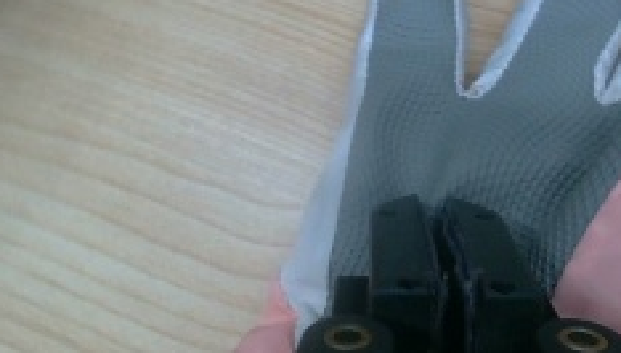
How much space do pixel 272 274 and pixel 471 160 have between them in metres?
0.052

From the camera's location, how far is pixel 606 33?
0.137 meters

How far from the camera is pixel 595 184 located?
110 mm

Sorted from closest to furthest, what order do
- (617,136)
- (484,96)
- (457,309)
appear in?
(457,309) < (617,136) < (484,96)

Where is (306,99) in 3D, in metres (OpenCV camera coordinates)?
(-0.001, -0.020, 0.158)

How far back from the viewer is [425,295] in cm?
7.5

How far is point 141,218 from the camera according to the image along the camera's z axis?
0.496ft

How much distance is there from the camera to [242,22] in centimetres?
17.7

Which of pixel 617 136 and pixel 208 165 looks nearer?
pixel 617 136

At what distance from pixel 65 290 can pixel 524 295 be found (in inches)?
4.53

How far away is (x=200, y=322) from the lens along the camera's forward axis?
135mm

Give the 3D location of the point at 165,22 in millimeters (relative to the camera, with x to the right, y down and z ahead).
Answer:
(-43, -46, 183)

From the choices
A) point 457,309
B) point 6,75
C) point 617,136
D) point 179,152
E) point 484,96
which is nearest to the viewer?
point 457,309

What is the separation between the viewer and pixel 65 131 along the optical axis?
171 mm

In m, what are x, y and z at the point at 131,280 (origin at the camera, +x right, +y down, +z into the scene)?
(-0.043, 0.025, 0.144)

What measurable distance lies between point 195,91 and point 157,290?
58 millimetres

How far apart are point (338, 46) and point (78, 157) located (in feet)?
0.254

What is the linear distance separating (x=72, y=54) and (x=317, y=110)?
80mm

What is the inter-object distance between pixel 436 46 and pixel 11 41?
5.22 inches

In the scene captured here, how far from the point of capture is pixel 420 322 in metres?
0.075

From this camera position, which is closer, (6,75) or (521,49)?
(521,49)

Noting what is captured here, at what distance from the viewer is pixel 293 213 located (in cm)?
14.3
